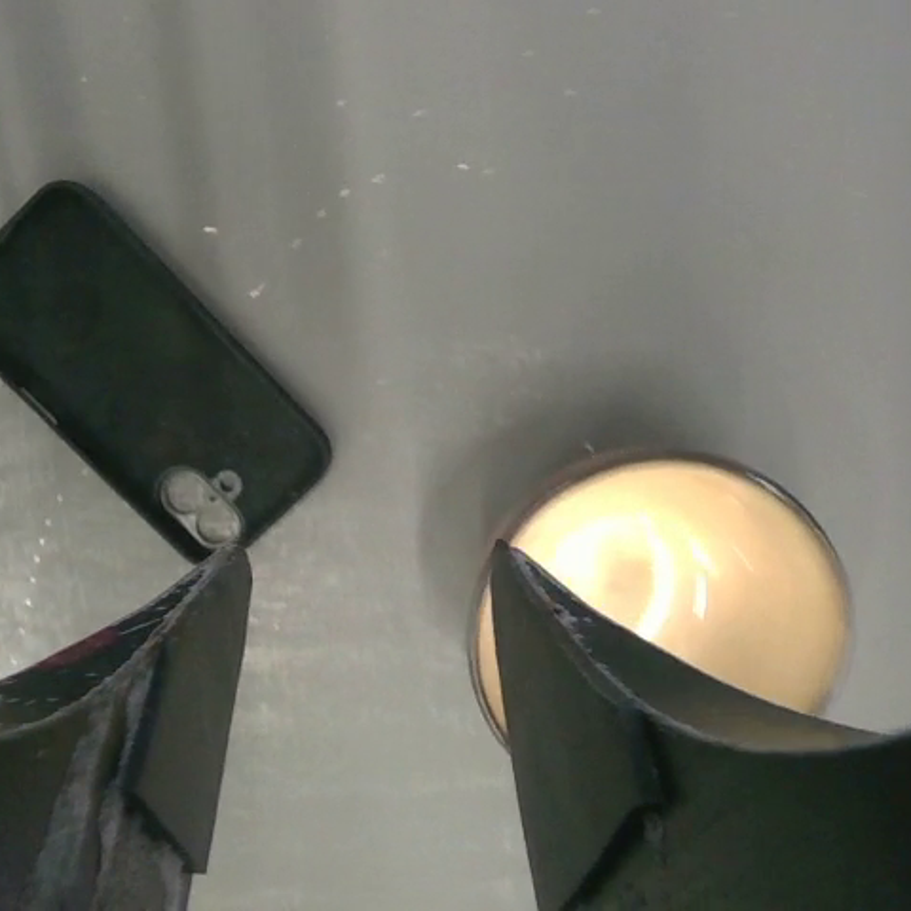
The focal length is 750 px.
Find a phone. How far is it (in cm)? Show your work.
Location: (67, 304)
Opposite edges: (71, 444), (206, 308)
Size in pixels = sqrt((206 - 71)^2 + (444 - 308)^2) = 192 px
Real size ≈ 7.8 cm
Distance from the camera = focal length * real size / size in pixels = 750 * 7.8 / 192 = 30.5 cm
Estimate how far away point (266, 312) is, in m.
0.295
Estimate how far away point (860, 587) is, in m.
0.322
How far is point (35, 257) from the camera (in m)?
0.285
